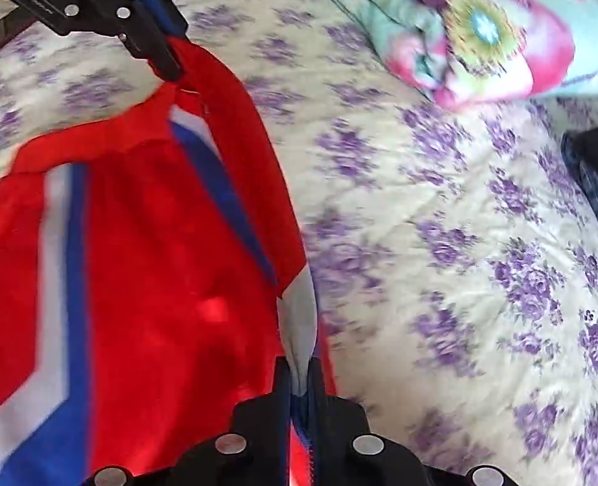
Which one is closer to the lens, the pants located at (169, 244) or the spot at (175, 434), in this image? Reply in plain English.
Answer: I'd say the spot at (175, 434).
Is the spot at (310, 154) nearer the camera than the spot at (241, 456), or is it the reverse? Reply in plain English.
Answer: The nearer one is the spot at (241, 456).
Estimate, in the real 3D scene, the distance from the spot at (241, 456) to the pants located at (169, 244). Use cm. Reply in plain English.
Answer: Straight line: 20.4 centimeters.
distance from the spot at (310, 154) to the spot at (33, 74)? Use cm. Reply in plain English.
Answer: It's about 32.9 centimeters.
How far back from the lens is the spot at (456, 202)? Use cm. Reply in plain English.
Answer: I'd say 33.2 centimeters.
For this image, determine the depth of the spot at (80, 333). Use cm. Reply in plain English.
Answer: Roughly 22.7 centimeters.
I'd like the distance from the camera to the spot at (497, 256). Use cm. Reply in plain English.
Answer: Looks like 30.9 centimeters.
Based on this photo, what's the distance between the spot at (497, 256) and the spot at (456, 202)? Use cm. Reply in plain English.
Answer: Somewhere around 6.1 centimeters.
